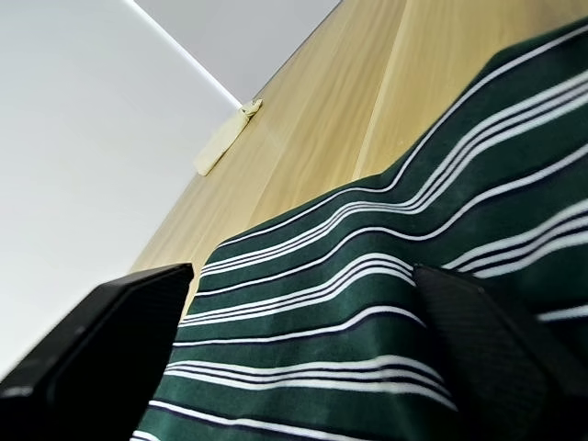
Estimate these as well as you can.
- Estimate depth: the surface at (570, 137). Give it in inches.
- Estimated at 3.4 inches.
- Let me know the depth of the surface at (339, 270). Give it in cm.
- Approximately 13.0 centimetres.
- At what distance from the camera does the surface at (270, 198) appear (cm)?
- About 27.0 centimetres.
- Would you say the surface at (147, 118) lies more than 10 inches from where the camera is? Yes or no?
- Yes
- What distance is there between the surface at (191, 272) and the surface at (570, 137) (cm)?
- Approximately 13.0 centimetres.
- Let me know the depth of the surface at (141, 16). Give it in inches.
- About 27.6 inches.
